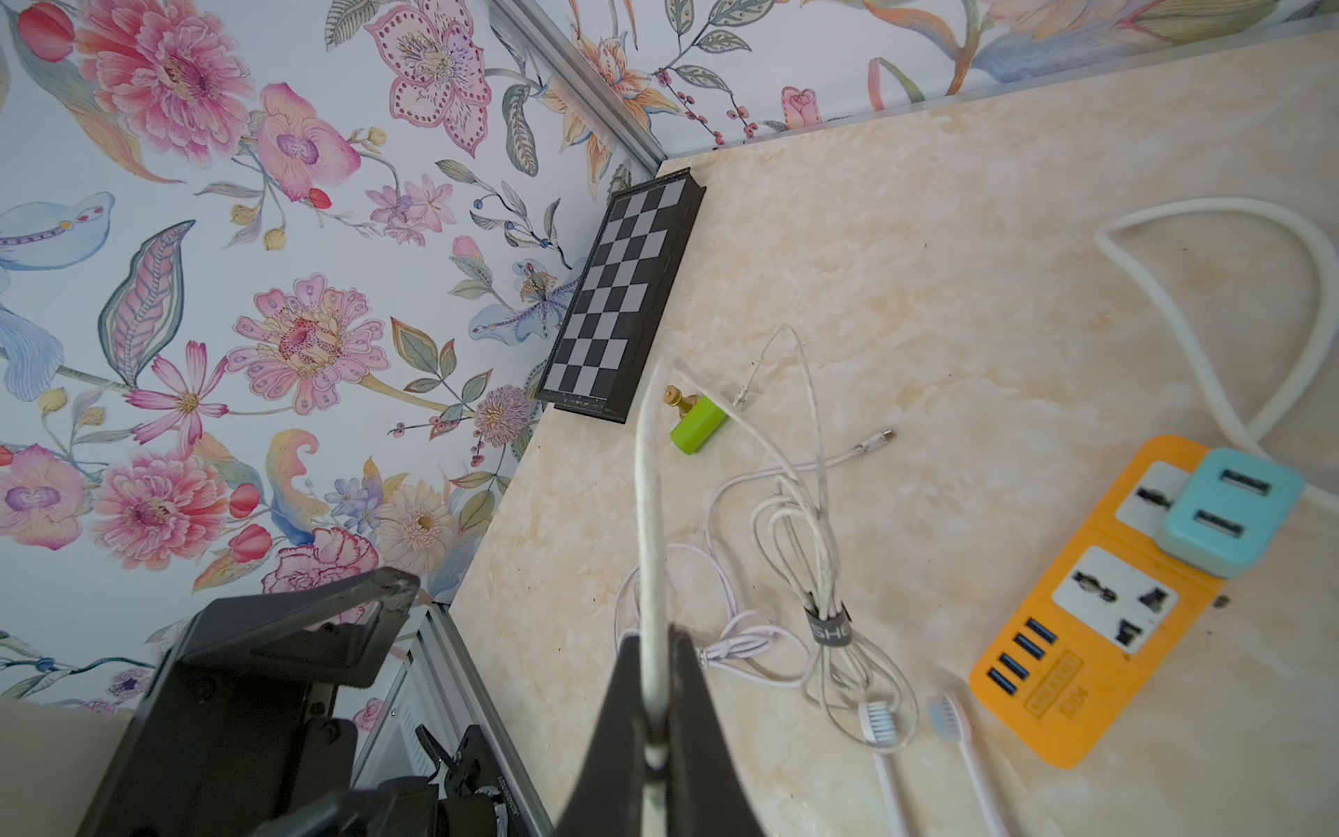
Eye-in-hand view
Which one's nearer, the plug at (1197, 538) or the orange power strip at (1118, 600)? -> the plug
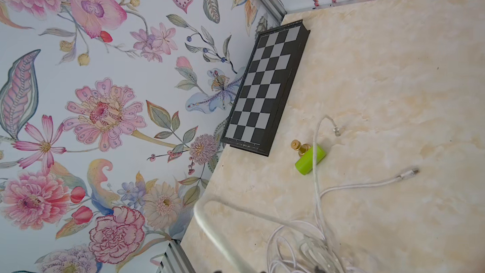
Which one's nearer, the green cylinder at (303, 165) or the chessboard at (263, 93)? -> the green cylinder
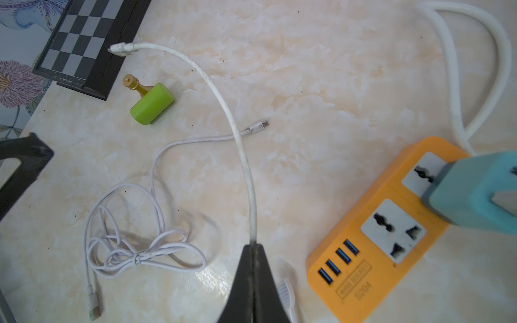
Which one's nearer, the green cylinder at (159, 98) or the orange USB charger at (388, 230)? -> the orange USB charger
